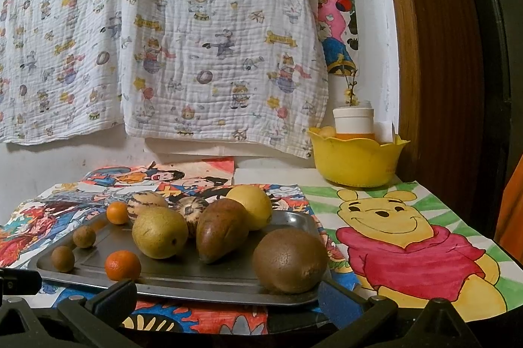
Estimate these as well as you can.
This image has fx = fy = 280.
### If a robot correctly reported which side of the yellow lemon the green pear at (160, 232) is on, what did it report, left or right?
Left

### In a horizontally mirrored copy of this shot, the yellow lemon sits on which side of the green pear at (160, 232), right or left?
Left

